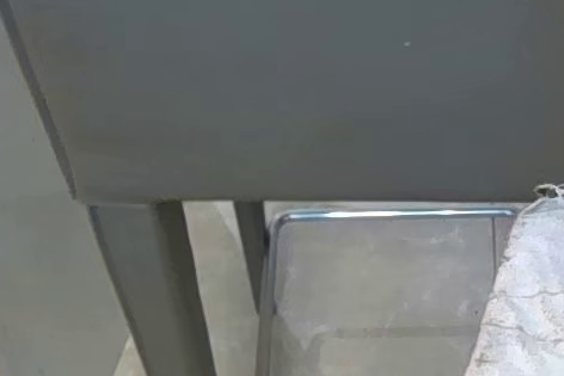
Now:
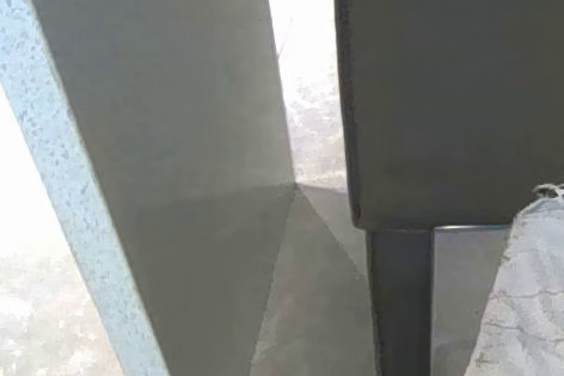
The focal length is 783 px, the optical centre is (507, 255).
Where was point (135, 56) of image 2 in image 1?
out of view
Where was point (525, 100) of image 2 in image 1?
[207, 72]
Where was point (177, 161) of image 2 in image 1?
out of view
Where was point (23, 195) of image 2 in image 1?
out of view
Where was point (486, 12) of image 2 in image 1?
out of view
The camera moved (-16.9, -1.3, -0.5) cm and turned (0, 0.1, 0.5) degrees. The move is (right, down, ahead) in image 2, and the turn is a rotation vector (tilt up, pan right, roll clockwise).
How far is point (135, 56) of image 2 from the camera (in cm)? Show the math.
Same point in image 1: out of view, so can't triangulate
Estimated depth ≈ 62.1 cm
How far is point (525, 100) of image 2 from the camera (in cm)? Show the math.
Same point in image 1: (207, 72)
Lens distortion: small
With the camera's turn undone = (207, 72) rotated by (0, -0.1, -0.5) degrees = (204, 75)
Parallax in x = 204 − 525 = -321 px
Pixels from centre = 204 − 507 = -303 px
Depth = (focal length × move right − pixels from centre × move ahead) ÷ parallax = (783 × (-16.9) − (-303) × (-0.5)) ÷ (-321) = (-13232.7 − 151.5) ÷ (-321) = -13384.2 ÷ (-321) = 41.7 cm
